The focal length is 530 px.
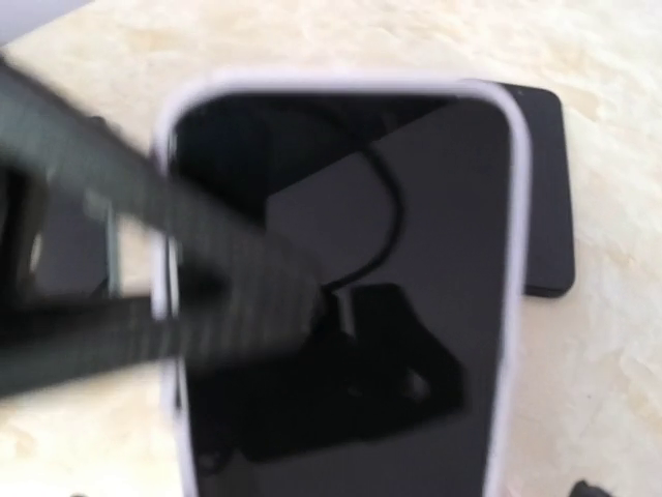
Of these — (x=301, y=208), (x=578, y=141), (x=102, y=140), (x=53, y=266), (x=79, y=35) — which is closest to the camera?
(x=102, y=140)

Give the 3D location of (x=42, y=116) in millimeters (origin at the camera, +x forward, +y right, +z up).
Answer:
(74, -43, 20)

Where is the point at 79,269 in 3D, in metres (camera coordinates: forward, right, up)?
(0.272, -0.135, -0.011)

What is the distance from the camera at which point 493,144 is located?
0.334 ft

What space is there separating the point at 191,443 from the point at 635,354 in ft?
0.76

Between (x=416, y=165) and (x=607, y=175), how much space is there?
25.3 centimetres

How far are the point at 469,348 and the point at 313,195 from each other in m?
0.05

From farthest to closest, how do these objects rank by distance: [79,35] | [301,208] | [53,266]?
[79,35] → [53,266] → [301,208]

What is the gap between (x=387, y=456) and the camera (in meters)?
0.11

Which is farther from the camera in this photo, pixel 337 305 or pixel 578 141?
pixel 578 141

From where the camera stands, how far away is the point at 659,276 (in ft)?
0.86

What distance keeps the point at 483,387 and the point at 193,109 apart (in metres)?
0.08

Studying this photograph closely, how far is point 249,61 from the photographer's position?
0.36 meters

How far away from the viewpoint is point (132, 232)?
11.39 inches

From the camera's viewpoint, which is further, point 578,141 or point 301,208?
point 578,141

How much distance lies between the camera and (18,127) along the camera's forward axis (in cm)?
7.2

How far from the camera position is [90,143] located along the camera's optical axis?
78 millimetres

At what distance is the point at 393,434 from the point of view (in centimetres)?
11.0

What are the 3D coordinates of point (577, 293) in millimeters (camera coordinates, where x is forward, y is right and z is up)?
(261, 132, -23)

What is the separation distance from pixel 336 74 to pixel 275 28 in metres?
0.07

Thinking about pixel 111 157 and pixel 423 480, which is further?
pixel 423 480

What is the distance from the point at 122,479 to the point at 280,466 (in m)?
0.16

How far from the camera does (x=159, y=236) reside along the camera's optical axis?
0.09 m
